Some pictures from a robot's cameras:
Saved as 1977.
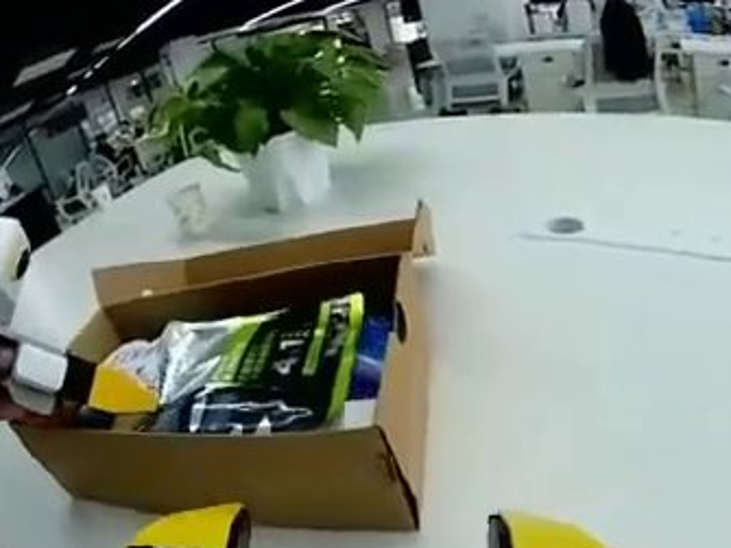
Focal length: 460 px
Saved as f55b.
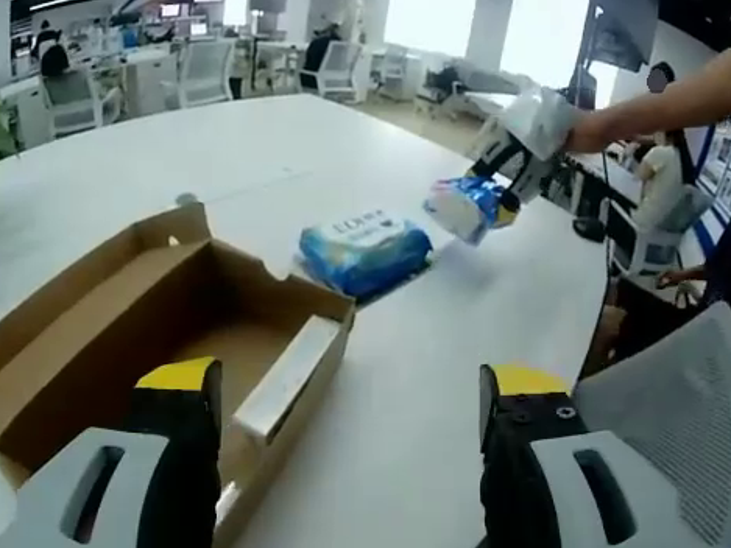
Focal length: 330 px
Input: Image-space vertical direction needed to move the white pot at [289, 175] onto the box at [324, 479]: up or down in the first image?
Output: down
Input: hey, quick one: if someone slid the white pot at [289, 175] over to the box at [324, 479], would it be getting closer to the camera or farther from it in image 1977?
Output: closer
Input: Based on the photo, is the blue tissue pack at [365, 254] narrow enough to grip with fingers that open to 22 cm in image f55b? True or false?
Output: true
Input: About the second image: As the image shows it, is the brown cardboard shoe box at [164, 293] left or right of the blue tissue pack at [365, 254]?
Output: left
